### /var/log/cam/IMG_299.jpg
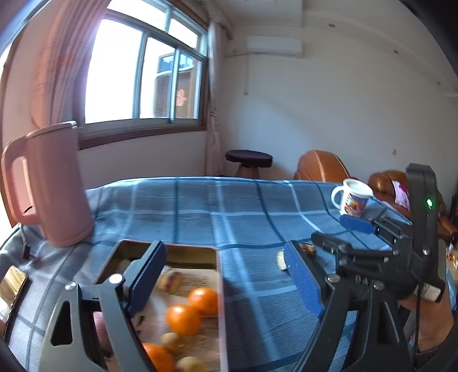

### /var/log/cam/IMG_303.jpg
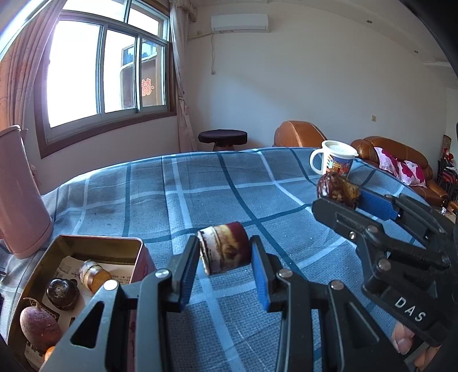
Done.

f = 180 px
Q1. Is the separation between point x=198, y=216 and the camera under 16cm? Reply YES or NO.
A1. NO.

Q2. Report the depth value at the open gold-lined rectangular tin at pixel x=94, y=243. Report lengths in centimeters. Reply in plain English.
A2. Around 16.2cm.

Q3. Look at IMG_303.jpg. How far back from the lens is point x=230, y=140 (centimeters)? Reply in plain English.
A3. Close to 197.0cm.

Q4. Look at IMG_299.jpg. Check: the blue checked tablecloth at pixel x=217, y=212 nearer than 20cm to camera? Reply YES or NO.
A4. NO.

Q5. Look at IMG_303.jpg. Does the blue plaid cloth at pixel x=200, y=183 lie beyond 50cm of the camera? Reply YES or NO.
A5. NO.

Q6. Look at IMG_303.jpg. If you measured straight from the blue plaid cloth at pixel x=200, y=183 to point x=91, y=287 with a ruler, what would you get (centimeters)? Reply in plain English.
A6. Just about 26.8cm.

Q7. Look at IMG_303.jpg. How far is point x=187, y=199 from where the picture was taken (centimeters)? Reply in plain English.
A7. 30.8cm or so.

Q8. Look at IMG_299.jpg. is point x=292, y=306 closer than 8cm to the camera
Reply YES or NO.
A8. NO.

